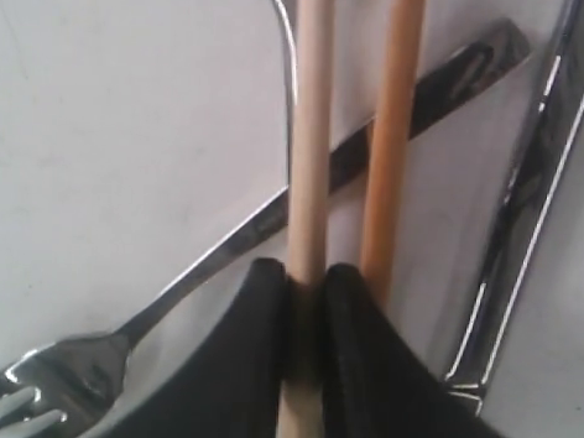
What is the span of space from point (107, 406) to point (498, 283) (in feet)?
0.32

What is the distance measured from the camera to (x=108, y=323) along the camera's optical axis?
146 mm

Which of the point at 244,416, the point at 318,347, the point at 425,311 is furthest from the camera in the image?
the point at 425,311

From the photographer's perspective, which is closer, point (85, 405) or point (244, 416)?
point (244, 416)

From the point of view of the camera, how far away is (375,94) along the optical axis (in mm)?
121

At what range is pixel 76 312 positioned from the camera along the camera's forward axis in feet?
0.48

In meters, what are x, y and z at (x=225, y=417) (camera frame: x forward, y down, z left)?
(0.078, 0.025, 0.008)

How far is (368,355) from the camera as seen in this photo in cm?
8.9

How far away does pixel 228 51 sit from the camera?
0.405ft

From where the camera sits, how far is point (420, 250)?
13.8 cm

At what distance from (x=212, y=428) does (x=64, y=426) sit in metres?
0.09

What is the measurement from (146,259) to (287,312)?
1.70 inches

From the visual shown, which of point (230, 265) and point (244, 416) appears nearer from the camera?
point (244, 416)

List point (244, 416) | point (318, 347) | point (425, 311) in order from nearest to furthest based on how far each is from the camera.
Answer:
point (244, 416)
point (318, 347)
point (425, 311)

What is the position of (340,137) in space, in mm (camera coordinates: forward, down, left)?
(124, -17, -10)

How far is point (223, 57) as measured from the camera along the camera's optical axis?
0.407ft

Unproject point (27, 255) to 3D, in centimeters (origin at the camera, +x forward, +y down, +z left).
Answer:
(14.2, 0.8, 6.0)

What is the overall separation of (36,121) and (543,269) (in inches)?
4.64

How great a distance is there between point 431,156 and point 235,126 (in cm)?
4.3

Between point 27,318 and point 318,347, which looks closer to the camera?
point 318,347

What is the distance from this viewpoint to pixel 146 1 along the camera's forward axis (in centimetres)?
12.1

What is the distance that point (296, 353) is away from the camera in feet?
0.36

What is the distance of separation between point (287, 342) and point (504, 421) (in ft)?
0.27
